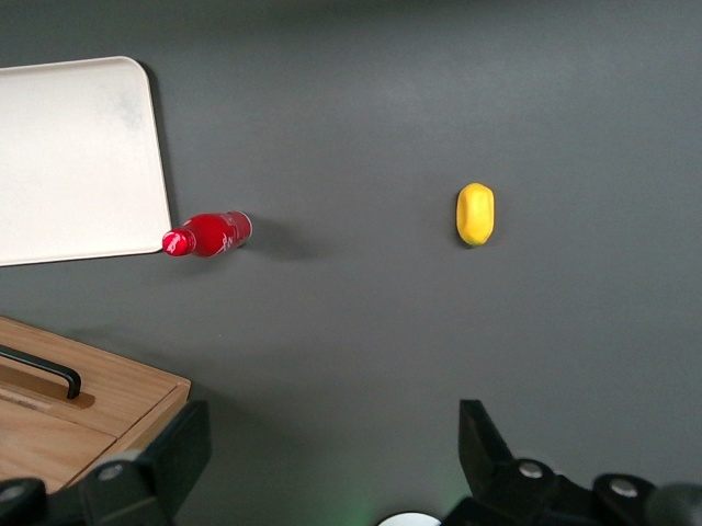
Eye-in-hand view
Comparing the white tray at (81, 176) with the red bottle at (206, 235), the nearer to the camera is the red bottle.
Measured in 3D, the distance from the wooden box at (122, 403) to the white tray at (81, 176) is 32.5 centimetres.
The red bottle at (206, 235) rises 18.6 centimetres from the table.
